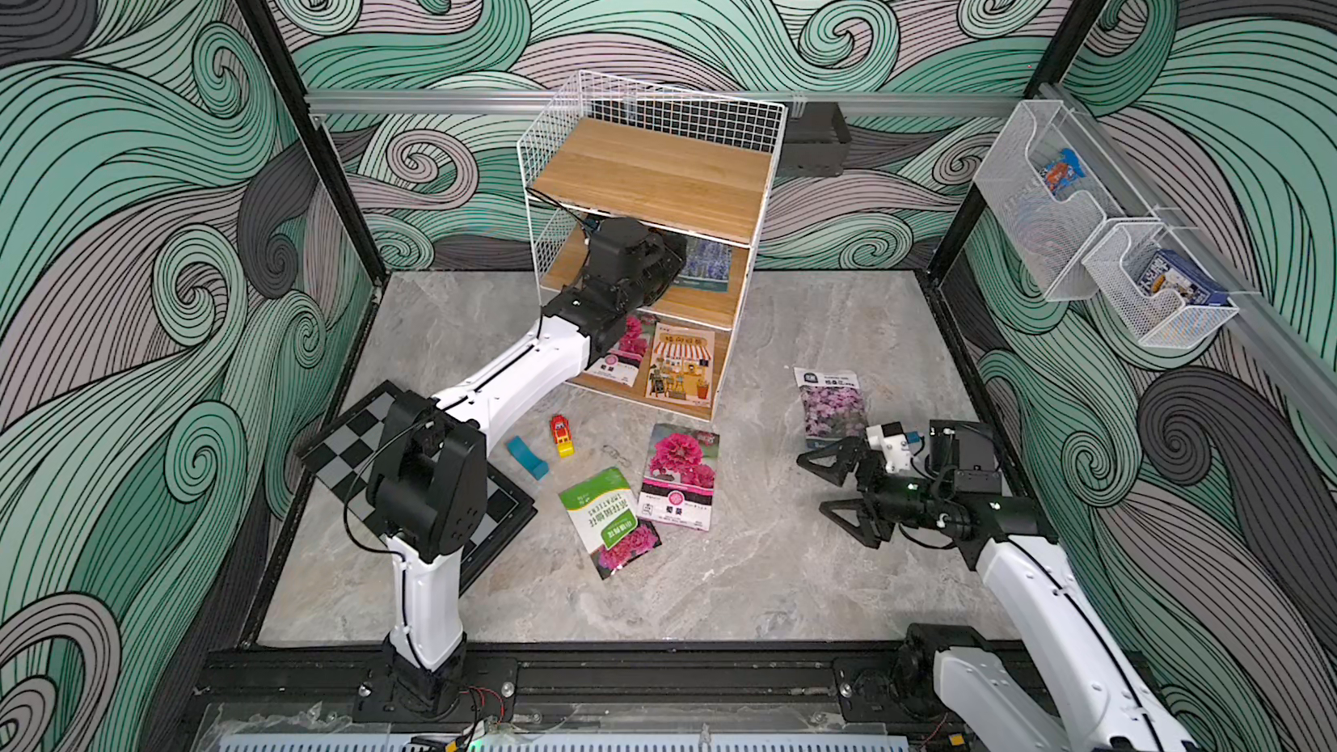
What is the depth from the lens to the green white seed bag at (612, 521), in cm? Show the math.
Edges: (581, 536), (643, 506)
True span ~ 10.3 cm
Span in the image = sqrt((643 - 581)**2 + (536 - 506)**2) = 69 px
Focal length ~ 590 px
Depth = focal length * true span / span in the image = 590 * 10.3 / 69 = 88.1 cm
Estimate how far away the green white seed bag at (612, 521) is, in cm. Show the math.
Edges: (591, 478), (634, 564)
True span ~ 14.8 cm
Span in the image = sqrt((634 - 591)**2 + (564 - 478)**2) = 96 px
Depth = focal length * true span / span in the image = 590 * 14.8 / 96 = 91.0 cm
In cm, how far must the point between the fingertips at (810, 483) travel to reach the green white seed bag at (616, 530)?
29.4
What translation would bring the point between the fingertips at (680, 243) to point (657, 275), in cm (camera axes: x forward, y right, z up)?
-10.1, -3.8, -5.4
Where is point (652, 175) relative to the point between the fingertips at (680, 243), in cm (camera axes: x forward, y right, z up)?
-8.0, -4.3, 8.0
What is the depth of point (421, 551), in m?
0.518
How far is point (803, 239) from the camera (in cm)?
122.6
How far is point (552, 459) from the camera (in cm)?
97.0
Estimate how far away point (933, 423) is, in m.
0.672
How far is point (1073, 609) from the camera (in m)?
0.486
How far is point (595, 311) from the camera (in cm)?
66.7
